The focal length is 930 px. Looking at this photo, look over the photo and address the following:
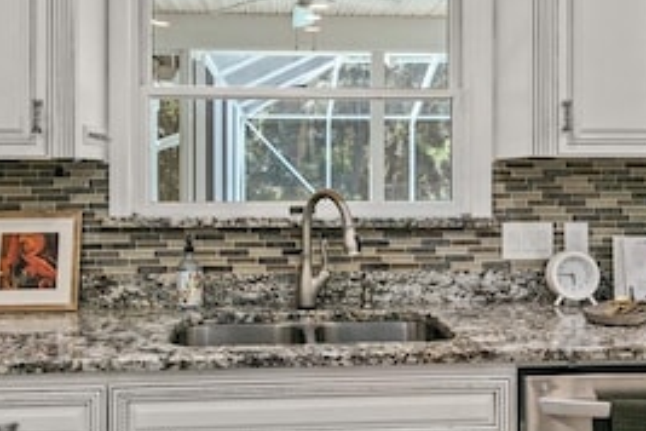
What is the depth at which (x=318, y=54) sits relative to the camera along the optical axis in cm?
289

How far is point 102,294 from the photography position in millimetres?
2746

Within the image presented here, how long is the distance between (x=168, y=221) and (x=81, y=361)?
76 centimetres

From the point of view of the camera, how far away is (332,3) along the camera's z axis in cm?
289

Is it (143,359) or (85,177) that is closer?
(143,359)

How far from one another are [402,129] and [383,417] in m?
1.07

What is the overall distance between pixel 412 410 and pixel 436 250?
0.78 metres

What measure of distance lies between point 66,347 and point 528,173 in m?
1.48

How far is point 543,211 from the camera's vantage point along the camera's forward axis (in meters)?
2.87

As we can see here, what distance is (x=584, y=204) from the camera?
113 inches

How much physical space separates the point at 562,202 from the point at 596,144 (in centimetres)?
36

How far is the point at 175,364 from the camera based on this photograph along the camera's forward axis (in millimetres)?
2075

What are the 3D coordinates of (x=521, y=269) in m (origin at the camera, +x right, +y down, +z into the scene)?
(0.61, 0.17, 2.86)

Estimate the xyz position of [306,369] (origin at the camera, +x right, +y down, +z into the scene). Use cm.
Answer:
(-4, 35, 213)

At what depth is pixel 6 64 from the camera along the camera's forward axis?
7.79 ft

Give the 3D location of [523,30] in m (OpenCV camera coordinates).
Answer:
(0.57, -0.52, 2.59)

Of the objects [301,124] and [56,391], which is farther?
[301,124]

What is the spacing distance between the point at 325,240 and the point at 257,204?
24 centimetres

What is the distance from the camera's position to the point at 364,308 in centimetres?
277

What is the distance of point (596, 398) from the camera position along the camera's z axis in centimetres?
216

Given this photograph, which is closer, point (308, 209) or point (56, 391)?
point (56, 391)
